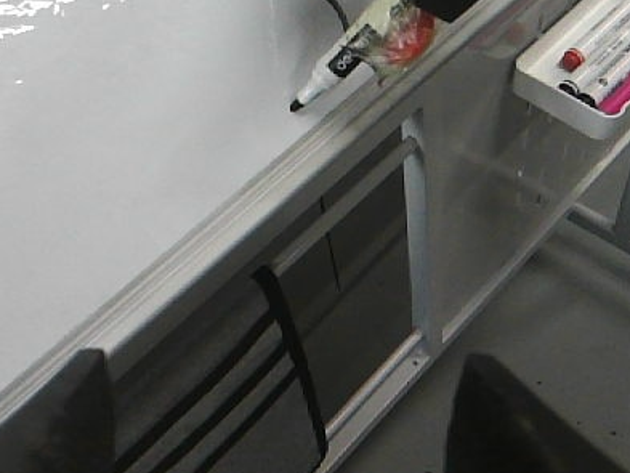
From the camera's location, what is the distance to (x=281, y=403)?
0.544 metres

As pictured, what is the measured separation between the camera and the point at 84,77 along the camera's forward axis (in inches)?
12.34

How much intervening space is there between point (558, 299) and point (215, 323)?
0.898 m

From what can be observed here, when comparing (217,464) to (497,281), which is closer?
(217,464)

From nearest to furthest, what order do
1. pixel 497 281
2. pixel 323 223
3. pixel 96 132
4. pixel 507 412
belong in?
pixel 507 412
pixel 96 132
pixel 323 223
pixel 497 281

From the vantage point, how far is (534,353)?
119.0cm

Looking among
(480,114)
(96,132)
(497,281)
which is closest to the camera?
(96,132)

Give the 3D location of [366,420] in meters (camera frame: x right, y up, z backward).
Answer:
(0.045, -0.162, -0.717)

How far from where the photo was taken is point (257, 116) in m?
0.357

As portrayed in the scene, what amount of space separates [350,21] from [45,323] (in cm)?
19.6

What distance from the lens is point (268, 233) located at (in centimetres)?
38.7

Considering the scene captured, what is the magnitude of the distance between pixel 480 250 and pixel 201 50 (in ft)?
1.443

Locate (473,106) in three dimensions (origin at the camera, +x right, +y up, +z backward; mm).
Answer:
(110, 91, -551)

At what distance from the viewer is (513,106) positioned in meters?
0.607

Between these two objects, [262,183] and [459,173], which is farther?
[459,173]

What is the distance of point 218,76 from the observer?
344 millimetres

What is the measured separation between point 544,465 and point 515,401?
0.014 m

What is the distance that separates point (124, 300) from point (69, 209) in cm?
4.6

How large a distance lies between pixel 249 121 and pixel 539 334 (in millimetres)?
945

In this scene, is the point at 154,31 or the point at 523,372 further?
the point at 523,372

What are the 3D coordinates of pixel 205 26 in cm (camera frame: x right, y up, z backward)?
(-4.8, 9.2, -33.8)

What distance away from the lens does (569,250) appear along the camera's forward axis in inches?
50.46

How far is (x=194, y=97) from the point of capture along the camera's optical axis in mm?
339
